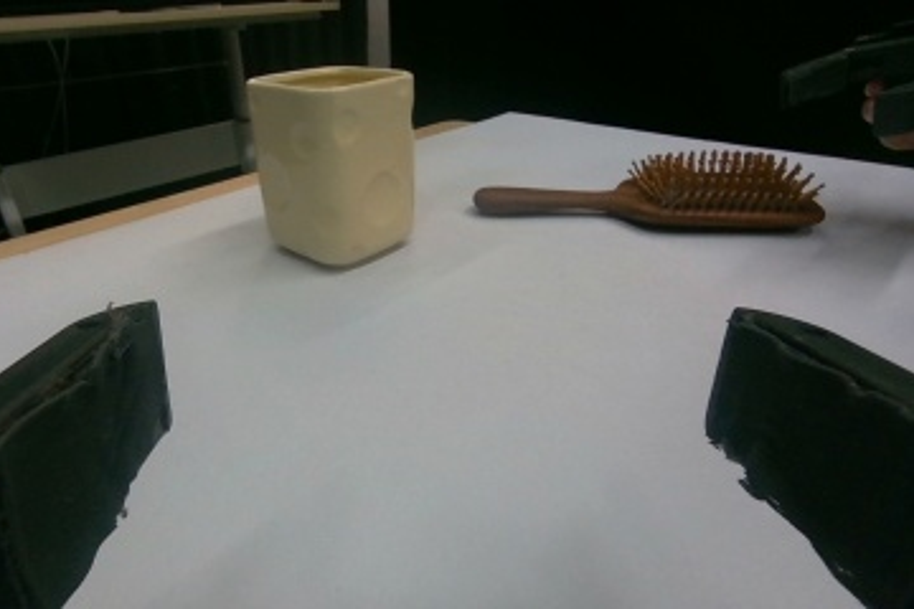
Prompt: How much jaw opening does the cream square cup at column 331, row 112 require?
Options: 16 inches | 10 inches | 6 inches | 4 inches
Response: 4 inches

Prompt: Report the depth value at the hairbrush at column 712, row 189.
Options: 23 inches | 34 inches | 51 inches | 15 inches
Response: 15 inches

